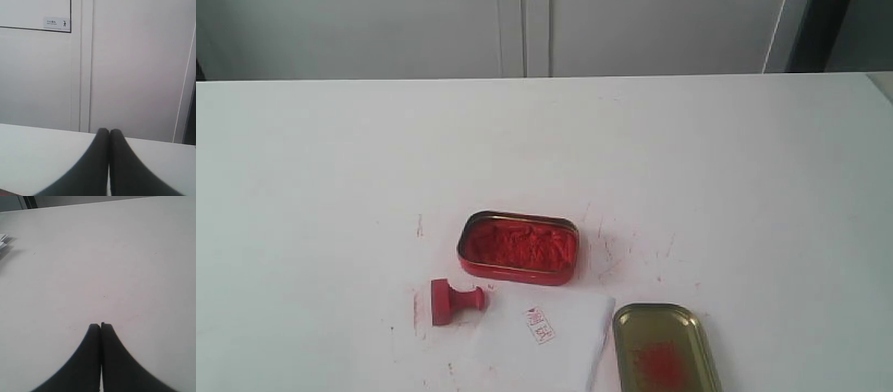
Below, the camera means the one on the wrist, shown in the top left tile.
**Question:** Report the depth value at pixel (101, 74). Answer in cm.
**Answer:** About 104.4 cm

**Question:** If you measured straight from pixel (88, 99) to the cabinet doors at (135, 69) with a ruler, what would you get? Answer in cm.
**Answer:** About 30.0 cm

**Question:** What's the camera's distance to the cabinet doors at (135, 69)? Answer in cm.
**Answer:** About 99.8 cm

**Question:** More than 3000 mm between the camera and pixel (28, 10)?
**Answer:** No

